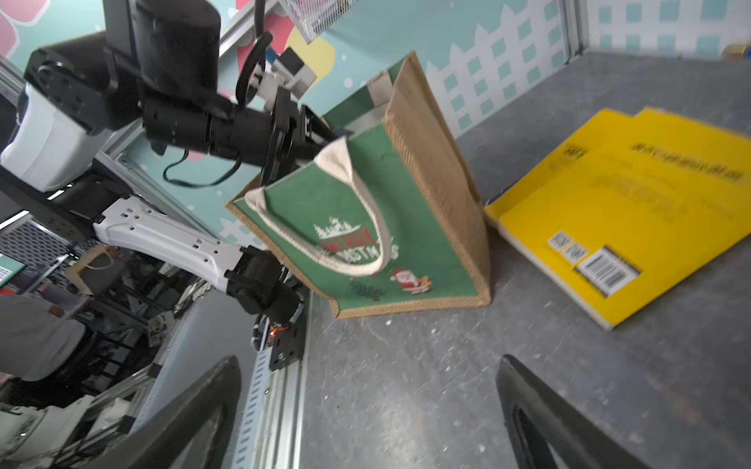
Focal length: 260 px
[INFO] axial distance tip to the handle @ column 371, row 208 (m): 0.164
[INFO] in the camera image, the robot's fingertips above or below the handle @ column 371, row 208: below
